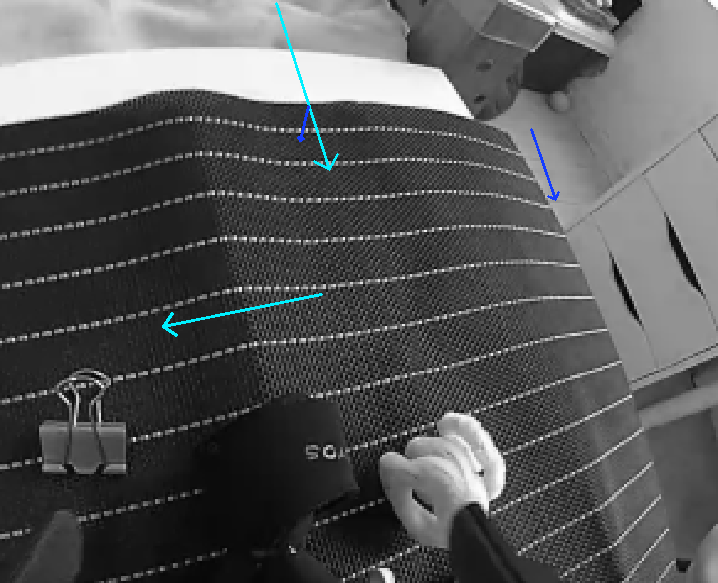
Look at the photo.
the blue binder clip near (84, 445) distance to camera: 0.126 m
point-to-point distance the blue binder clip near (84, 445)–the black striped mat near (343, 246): 0.124 m
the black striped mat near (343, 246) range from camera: 0.208 m
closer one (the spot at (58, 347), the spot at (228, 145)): the spot at (58, 347)
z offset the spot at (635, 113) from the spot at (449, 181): 1.072 m
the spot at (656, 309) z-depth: 0.855 m
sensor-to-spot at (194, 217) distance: 0.178 m
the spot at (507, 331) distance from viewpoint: 0.227 m
